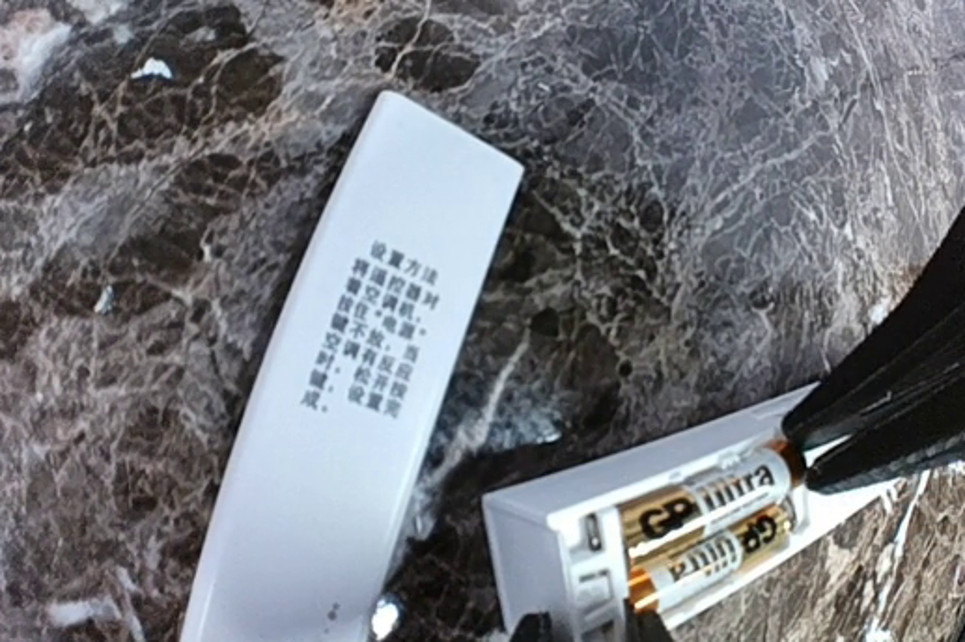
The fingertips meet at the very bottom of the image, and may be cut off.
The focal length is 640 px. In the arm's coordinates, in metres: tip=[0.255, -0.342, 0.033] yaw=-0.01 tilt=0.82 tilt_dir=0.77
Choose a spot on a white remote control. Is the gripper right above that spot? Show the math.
White remote control: pixel (557, 547)
Where the gripper would land: (591, 636)
Gap right in the picture: about -0.007 m
Gap up in the picture: about 0.017 m
Picture right, in the arm's axes = (cos(yaw), sin(yaw)) = (cos(-0.01), sin(-0.01)) = (1.000, -0.010)
Picture up, in the arm's axes = (-sin(yaw), cos(yaw)) = (0.010, 1.000)
Move = gap right * picture right + gap up * picture up = -0.007 * (1.000, -0.010) + 0.017 * (0.010, 1.000) = (-0.007, 0.017) m
Goal = tip + move = (0.255, -0.342) + (-0.007, 0.017) = (0.248, -0.325) m
Distance to move = sqrt((-0.007)^2 + 0.017^2) = 0.018 m
Lined up (within 0.02 m)? 0.018 < 0.02, so yes
